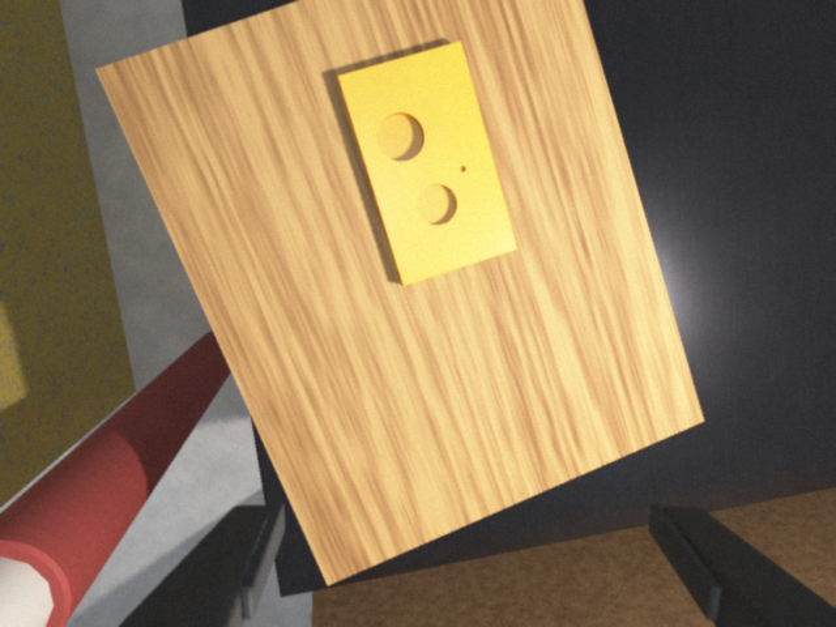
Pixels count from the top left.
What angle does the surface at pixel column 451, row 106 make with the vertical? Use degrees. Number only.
90
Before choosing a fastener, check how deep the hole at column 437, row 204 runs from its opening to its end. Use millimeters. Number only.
8
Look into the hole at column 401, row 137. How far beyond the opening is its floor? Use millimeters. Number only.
11
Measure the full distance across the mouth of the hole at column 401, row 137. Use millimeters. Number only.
33
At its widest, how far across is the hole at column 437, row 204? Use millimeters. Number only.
29
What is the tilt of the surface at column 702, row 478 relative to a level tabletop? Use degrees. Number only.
0
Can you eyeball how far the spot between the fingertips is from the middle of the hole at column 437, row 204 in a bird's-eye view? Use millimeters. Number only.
86
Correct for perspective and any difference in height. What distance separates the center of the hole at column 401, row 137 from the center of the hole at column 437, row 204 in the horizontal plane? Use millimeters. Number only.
52
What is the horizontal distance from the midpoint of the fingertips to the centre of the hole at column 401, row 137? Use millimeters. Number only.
115
